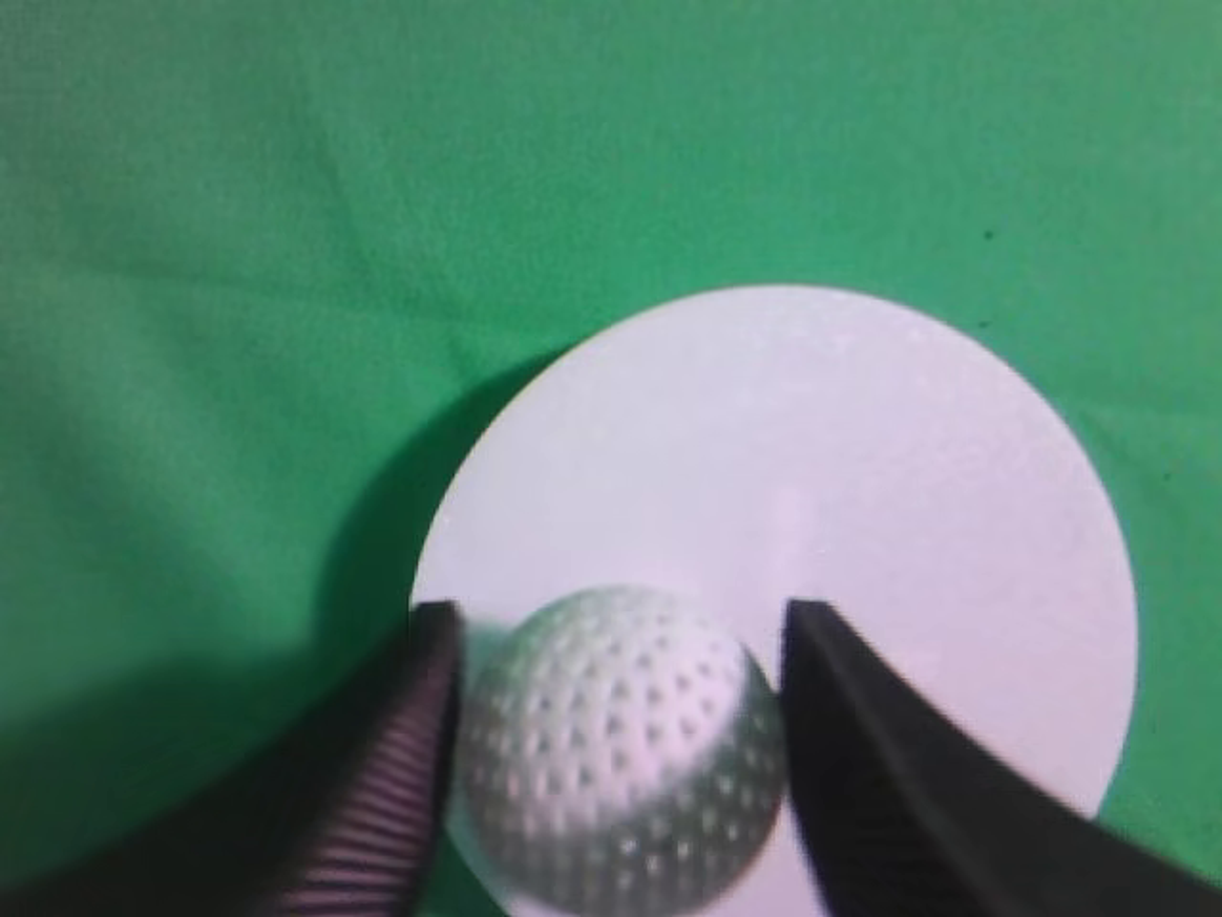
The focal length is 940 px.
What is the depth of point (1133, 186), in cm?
16.5
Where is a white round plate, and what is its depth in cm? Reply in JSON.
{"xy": [749, 447], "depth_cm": 16.1}
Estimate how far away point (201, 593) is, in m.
0.180
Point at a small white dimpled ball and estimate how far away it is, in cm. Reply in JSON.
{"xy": [621, 740], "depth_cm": 10.5}
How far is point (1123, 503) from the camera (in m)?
0.164
